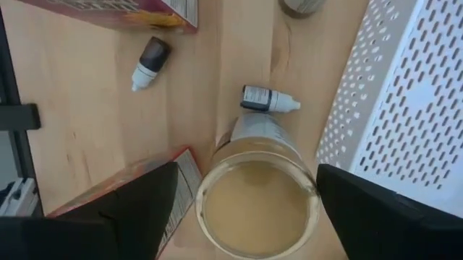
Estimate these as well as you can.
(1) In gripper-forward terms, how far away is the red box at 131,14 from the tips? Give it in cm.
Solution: 6.3 centimetres
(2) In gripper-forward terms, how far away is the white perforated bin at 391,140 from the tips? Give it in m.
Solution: 0.090 metres
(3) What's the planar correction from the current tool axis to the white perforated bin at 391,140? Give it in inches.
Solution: Right by 5.1 inches / down by 0.9 inches
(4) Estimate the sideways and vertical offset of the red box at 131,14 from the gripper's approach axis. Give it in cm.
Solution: Left by 7.1 centimetres / up by 7.2 centimetres
